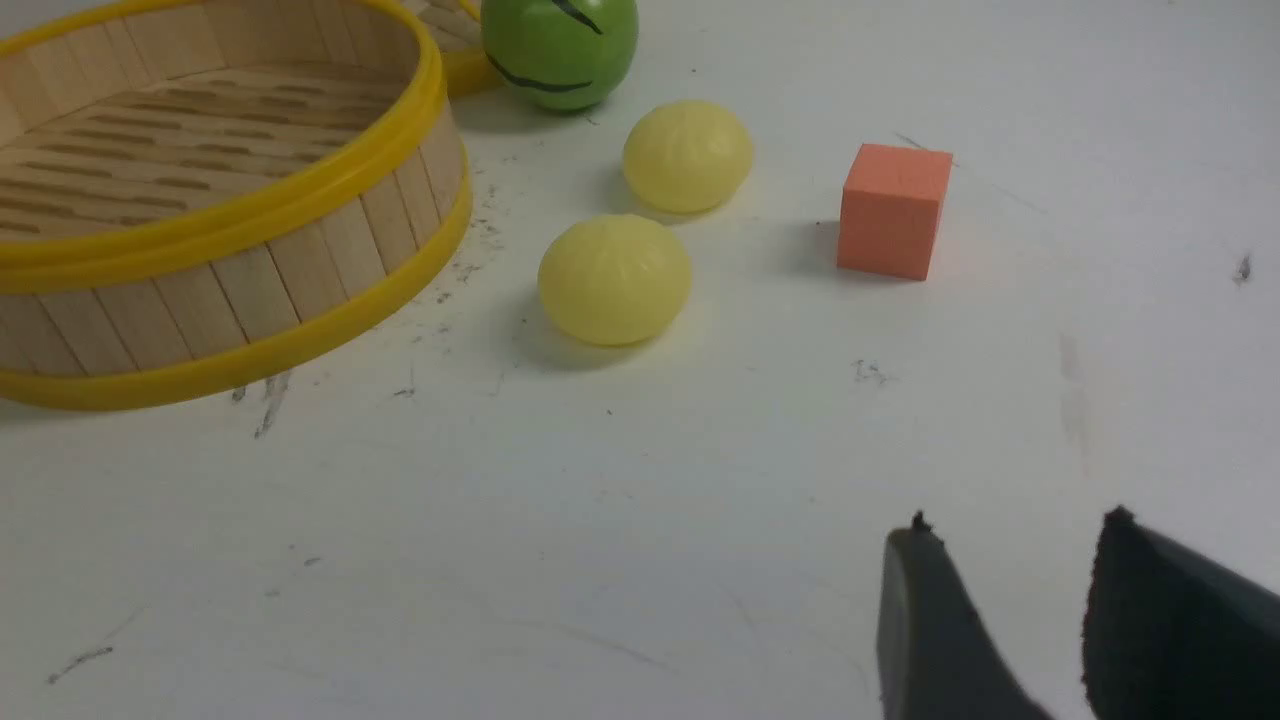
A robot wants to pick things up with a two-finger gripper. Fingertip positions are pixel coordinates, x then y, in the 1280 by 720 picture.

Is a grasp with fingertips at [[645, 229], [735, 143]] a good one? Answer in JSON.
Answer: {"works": true}

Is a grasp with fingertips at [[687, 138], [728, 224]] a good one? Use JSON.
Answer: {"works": true}

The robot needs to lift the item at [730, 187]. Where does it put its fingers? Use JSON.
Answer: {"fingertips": [[591, 186], [786, 168]]}

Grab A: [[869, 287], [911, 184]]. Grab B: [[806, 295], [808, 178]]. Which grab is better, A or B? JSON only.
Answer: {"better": "A", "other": "slips"}

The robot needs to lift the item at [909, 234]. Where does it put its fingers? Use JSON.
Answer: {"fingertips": [[817, 222], [968, 243]]}

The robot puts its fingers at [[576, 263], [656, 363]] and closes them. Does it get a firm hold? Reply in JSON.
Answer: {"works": true}

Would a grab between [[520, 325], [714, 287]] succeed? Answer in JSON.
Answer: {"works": true}

